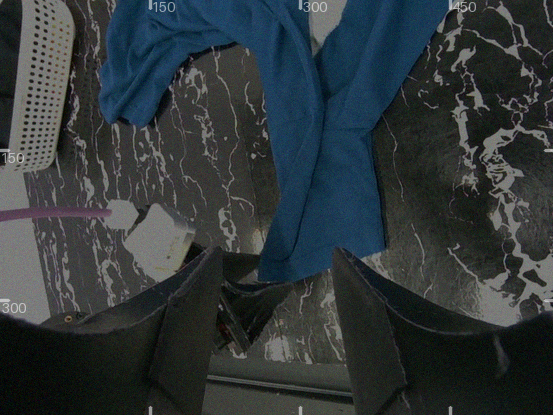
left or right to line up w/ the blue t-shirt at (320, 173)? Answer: Right.
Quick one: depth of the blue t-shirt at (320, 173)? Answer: The depth is 36 centimeters.
